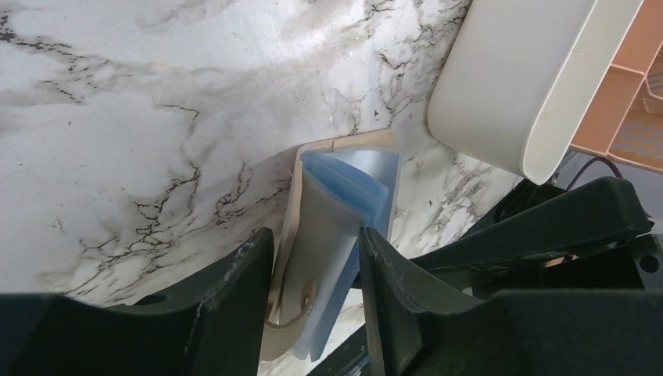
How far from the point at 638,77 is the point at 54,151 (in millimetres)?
464

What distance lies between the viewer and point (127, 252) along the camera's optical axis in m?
0.150

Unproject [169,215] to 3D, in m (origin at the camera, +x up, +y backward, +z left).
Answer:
(-0.011, -0.157, 0.077)

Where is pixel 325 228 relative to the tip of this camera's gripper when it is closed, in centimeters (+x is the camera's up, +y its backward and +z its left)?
(0.2, -1.1, -0.3)

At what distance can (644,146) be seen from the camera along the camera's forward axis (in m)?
0.511

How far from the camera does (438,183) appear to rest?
322 millimetres

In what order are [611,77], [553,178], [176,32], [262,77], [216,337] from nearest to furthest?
1. [216,337]
2. [176,32]
3. [262,77]
4. [611,77]
5. [553,178]

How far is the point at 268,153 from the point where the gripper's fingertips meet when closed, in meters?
0.057

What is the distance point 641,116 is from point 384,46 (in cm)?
53.8

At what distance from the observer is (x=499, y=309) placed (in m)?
0.039

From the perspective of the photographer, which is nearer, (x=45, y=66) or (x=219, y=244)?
(x=45, y=66)

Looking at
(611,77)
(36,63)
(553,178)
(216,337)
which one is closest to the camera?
(216,337)

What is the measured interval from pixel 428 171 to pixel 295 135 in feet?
0.508

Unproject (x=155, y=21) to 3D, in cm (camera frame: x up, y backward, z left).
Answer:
(6.3, -12.4, 6.6)

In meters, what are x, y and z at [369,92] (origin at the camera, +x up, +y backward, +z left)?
(0.062, -0.213, -0.022)

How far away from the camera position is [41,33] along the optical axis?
0.106 metres

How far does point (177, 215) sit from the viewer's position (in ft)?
0.522

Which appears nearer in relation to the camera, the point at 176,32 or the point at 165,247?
the point at 176,32

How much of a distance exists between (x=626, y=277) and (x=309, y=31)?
0.573 feet

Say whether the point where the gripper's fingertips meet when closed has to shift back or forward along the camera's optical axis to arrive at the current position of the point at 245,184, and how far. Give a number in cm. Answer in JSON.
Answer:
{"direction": "forward", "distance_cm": 2.9}

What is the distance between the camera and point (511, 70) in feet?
0.675

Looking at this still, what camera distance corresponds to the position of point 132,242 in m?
0.150

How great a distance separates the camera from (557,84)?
0.275 metres

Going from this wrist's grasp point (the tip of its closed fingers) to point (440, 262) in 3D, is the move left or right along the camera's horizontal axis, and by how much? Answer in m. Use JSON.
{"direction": "right", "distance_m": 0.055}

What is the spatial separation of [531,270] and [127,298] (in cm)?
19.1

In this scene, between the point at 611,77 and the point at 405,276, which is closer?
the point at 405,276

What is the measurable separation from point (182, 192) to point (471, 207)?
34.0 cm
